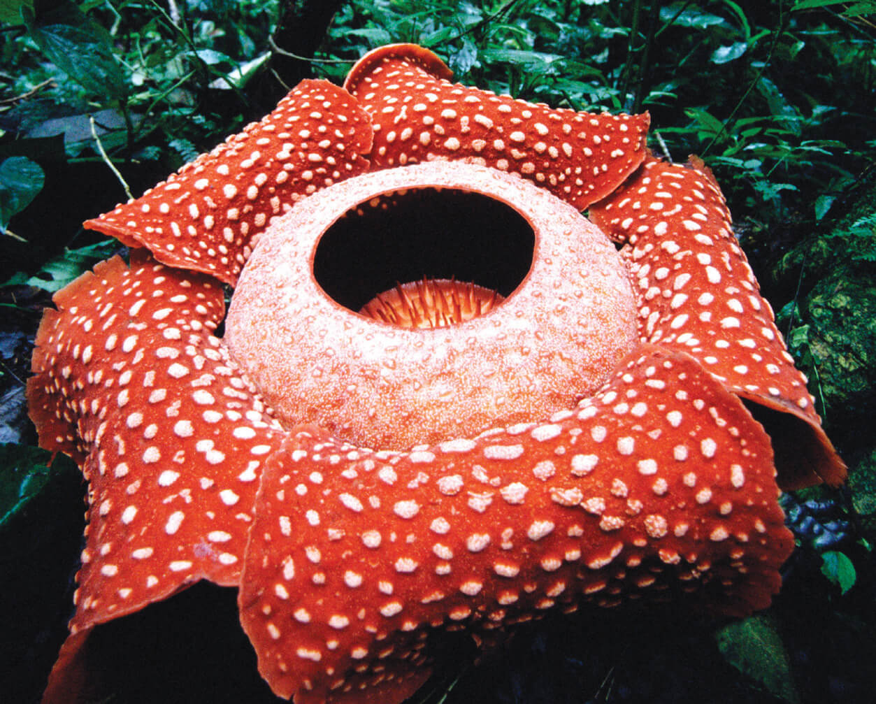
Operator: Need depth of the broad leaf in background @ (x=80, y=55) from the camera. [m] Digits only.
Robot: 0.704
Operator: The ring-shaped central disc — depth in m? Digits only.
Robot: 0.576
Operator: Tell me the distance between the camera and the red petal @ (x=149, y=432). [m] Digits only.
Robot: 0.550
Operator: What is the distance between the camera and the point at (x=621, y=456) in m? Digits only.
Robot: 0.494
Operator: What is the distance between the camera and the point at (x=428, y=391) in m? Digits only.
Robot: 0.571
